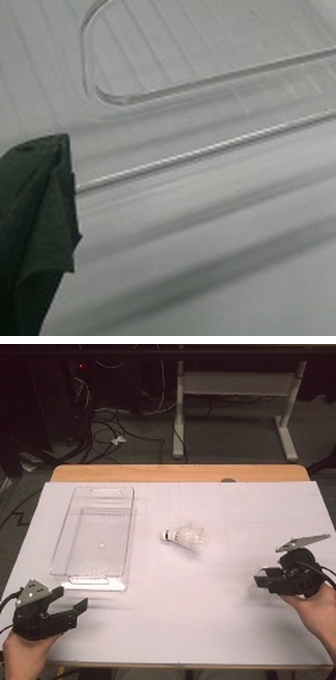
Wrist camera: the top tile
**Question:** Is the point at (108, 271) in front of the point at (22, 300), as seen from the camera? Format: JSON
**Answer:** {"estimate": false}

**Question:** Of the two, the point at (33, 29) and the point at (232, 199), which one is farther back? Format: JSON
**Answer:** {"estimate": "point at (33, 29)"}

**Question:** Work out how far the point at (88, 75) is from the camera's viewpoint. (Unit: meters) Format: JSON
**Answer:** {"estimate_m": 0.174}

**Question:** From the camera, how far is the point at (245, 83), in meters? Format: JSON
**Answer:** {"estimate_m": 0.179}

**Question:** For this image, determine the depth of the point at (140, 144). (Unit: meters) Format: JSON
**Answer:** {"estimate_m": 0.160}

